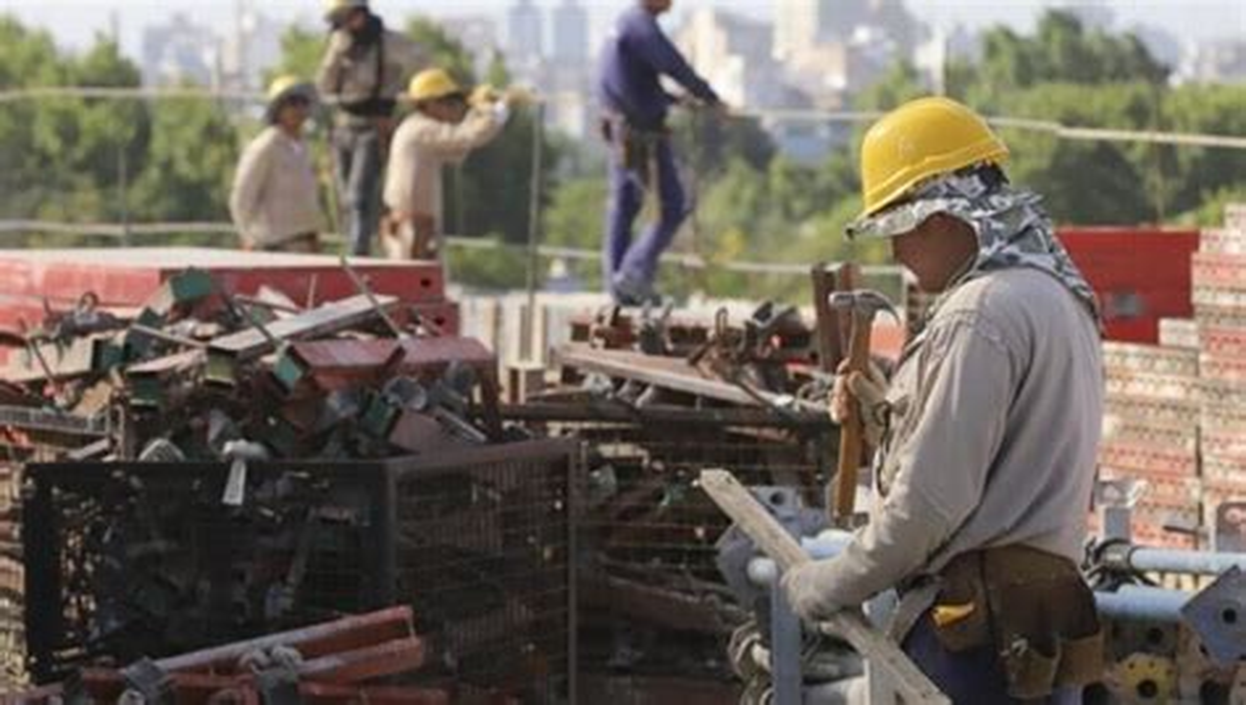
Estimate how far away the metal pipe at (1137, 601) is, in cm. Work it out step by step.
Opposite edges: (1094, 593), (1187, 601)
Physical size ≈ 20.2 cm
Size in the image = √((1187 - 1094)² + (601 - 593)²) = 93 px
Focal length ≈ 3460 px
Depth = focal length · physical size / size in the image = 3460 · 20.2 / 93 = 751.5 cm
